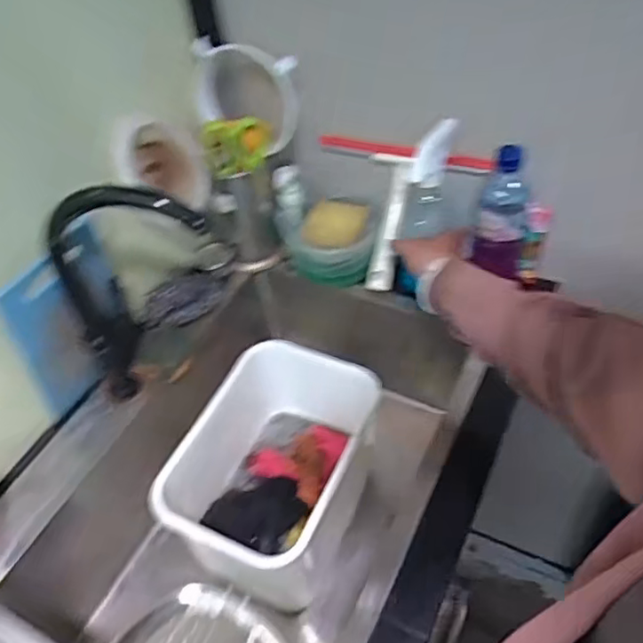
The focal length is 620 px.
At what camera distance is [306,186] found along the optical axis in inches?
35.52

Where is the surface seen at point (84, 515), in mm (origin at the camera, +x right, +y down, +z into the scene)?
(-321, 263, 835)

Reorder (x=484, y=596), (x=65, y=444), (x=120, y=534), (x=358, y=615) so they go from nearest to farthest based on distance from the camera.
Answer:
(x=358, y=615) → (x=65, y=444) → (x=120, y=534) → (x=484, y=596)

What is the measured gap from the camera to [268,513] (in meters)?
0.834

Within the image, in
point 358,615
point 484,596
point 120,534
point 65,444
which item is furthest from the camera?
point 484,596

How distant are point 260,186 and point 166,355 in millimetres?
271

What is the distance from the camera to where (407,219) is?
31.87 inches

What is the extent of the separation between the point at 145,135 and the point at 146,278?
0.633 ft

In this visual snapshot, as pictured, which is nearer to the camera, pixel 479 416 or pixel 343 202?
pixel 479 416

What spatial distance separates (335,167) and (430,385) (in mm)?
362

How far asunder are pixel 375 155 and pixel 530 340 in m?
0.388

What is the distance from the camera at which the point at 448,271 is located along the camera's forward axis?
2.197 feet

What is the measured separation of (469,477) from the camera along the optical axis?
2.627 feet

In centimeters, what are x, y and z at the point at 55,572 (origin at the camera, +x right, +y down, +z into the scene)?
(-34.9, 32.9, 80.8)

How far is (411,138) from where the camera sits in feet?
3.468

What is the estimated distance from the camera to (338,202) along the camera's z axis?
2.911ft

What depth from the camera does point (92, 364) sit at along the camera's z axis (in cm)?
74.3

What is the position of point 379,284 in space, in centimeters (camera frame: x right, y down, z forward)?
(8.3, -5.3, 88.4)

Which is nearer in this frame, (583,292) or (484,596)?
(583,292)

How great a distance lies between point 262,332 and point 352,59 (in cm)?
41.2

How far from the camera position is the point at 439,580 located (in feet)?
2.106

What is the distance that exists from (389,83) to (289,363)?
1.347 feet

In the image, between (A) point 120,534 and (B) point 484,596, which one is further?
(B) point 484,596
